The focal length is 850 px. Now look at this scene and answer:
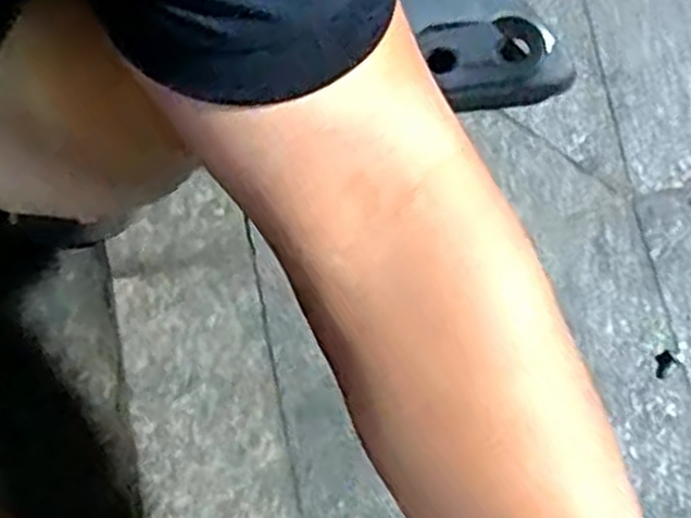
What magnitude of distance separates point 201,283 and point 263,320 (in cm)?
5.6

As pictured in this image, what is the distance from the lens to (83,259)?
65.0cm

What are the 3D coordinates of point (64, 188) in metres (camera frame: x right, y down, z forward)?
(-0.111, -0.028, 0.339)

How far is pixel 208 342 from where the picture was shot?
0.637 meters

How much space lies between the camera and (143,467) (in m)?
0.615

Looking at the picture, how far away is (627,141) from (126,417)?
436 mm

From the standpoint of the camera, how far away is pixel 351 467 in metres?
0.612

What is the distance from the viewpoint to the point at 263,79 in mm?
237

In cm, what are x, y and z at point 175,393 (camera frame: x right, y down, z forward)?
(-12.5, 9.9, 62.9)

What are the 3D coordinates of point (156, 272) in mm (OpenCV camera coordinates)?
(-143, 10, 649)

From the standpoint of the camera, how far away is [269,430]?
0.622 metres

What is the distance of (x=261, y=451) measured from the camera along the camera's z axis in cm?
61.9

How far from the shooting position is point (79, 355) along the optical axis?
0.637 m

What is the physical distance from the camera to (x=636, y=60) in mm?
661

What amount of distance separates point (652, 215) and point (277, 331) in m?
0.301

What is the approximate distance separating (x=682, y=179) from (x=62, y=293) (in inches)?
19.13
